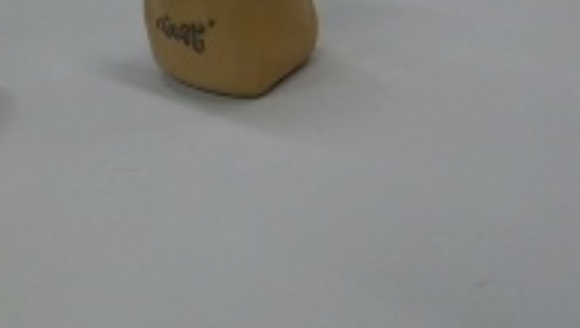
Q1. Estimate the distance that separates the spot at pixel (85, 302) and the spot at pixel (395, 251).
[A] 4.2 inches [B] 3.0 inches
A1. [A] 4.2 inches

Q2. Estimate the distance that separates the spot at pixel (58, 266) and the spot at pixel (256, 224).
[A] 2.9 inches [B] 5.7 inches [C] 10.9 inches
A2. [A] 2.9 inches

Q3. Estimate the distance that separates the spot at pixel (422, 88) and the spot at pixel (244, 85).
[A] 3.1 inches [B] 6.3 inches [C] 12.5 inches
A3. [A] 3.1 inches

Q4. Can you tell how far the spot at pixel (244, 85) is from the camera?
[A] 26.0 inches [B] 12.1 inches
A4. [B] 12.1 inches

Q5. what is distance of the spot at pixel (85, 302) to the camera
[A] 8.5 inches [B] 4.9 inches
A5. [A] 8.5 inches

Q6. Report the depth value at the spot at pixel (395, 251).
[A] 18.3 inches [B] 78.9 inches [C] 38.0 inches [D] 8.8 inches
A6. [D] 8.8 inches

